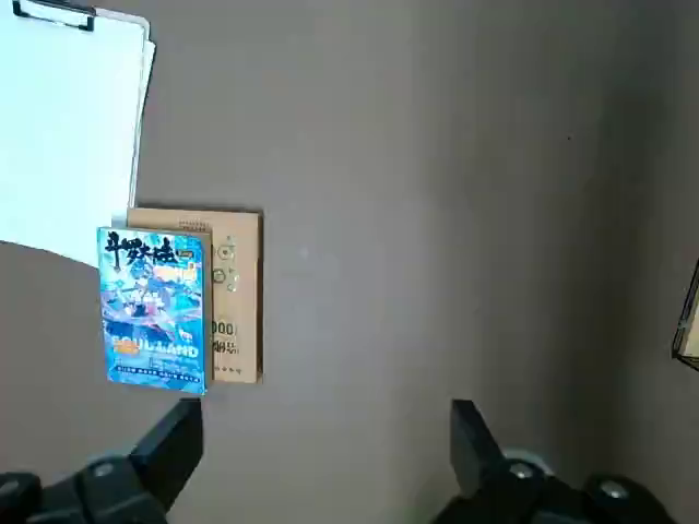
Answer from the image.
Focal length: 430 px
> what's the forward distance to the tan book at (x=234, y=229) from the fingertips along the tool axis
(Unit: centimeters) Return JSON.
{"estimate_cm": 38.2}
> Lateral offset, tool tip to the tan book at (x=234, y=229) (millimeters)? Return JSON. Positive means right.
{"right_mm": -145}
